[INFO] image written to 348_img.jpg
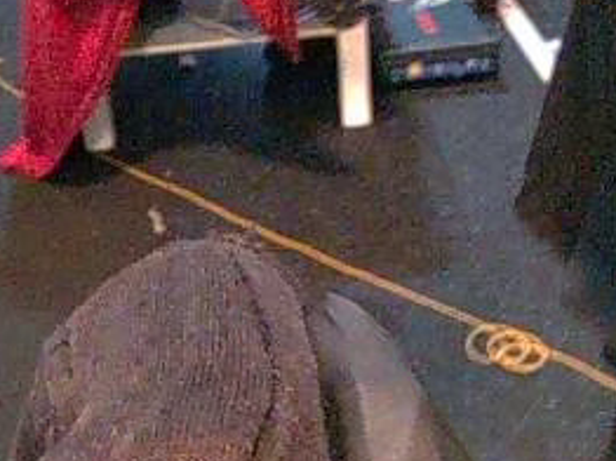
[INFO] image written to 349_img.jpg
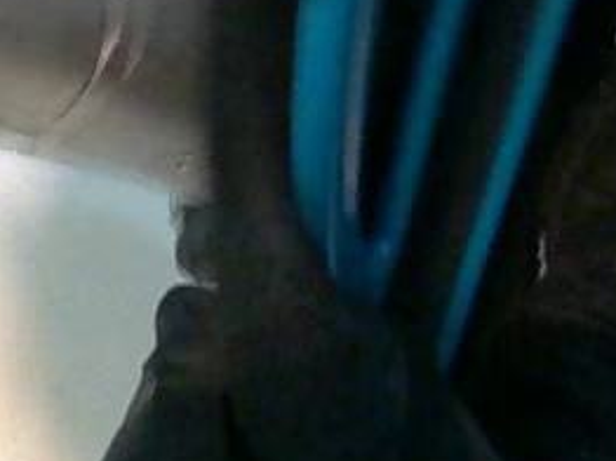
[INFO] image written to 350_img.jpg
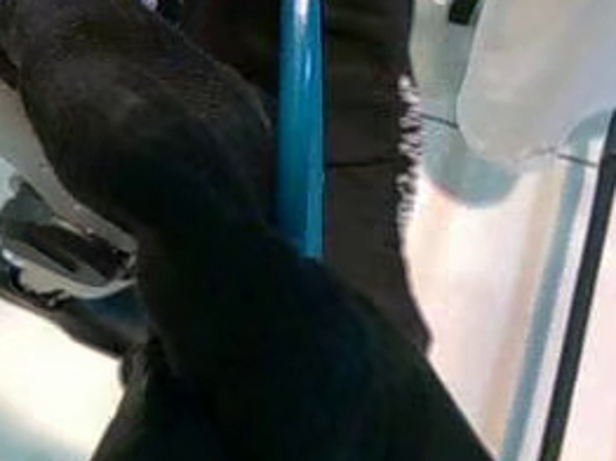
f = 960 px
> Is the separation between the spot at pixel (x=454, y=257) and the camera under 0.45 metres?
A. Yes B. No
B
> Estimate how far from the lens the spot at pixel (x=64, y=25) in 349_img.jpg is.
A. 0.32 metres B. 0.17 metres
A
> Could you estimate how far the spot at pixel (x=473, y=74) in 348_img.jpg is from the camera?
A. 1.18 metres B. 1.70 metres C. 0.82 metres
B
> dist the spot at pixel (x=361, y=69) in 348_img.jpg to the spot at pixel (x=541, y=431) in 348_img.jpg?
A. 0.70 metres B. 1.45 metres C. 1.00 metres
A
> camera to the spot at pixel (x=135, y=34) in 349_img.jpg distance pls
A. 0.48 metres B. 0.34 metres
B
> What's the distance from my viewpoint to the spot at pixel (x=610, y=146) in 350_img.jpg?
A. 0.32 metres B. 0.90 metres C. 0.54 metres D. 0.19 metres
B
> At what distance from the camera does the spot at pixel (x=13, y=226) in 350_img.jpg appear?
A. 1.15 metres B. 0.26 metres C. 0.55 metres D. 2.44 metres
C
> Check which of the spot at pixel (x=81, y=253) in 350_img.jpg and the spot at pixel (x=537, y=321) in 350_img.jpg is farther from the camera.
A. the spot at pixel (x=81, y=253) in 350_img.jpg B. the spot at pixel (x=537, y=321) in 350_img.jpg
B
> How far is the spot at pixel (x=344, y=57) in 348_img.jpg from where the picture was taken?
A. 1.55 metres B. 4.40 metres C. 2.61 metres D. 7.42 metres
A
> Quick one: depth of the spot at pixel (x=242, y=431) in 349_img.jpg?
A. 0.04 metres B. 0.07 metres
B
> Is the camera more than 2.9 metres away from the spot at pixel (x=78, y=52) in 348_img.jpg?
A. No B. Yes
A
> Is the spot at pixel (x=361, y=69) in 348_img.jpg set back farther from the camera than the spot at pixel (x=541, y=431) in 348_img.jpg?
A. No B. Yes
B
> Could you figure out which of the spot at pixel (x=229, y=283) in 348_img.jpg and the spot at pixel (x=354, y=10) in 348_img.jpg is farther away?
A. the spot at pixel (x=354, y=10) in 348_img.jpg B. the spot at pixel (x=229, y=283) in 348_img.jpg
A
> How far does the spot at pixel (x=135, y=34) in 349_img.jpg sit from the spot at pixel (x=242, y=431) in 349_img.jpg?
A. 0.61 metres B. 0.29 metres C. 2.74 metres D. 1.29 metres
B
